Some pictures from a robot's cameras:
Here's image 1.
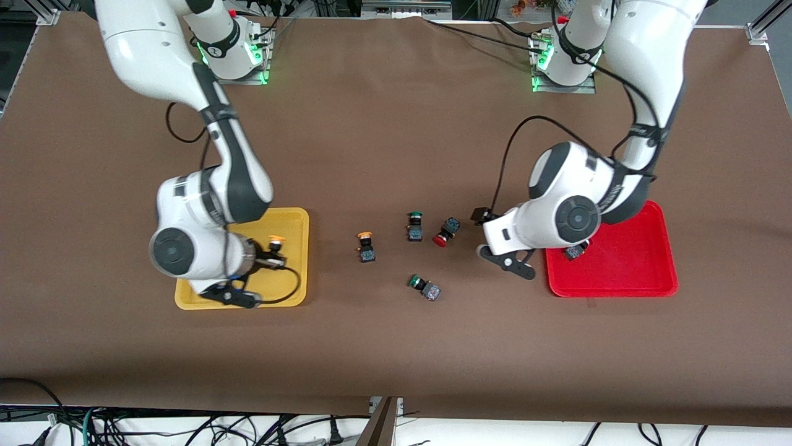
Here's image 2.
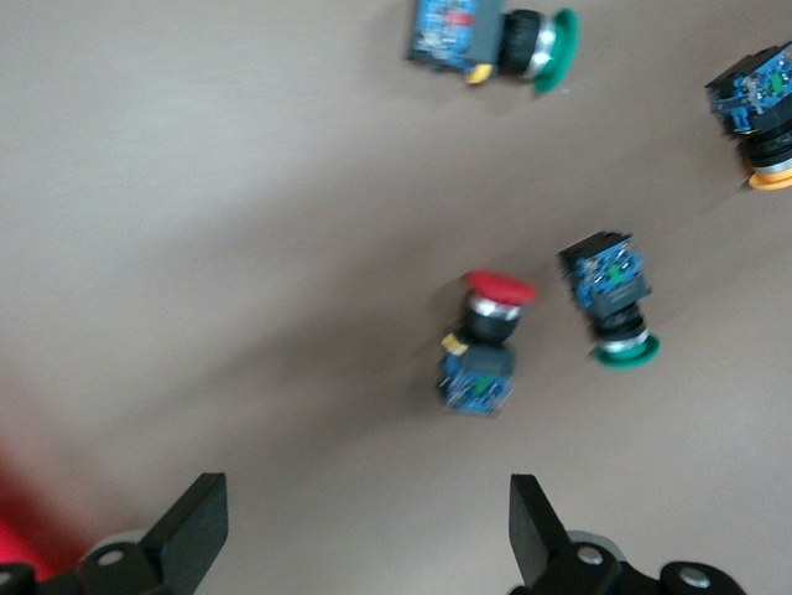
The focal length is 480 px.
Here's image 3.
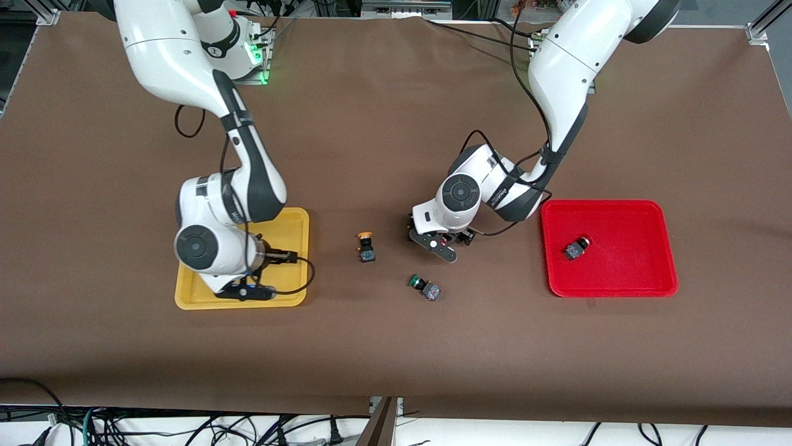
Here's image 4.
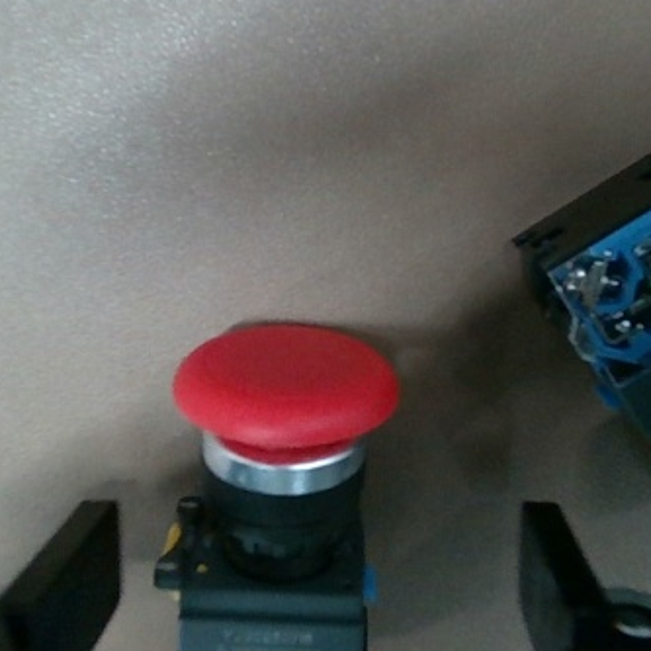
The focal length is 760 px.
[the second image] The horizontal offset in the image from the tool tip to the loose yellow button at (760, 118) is 21.7 cm to the right.
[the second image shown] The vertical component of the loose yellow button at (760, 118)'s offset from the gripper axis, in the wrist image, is 15.8 cm up.
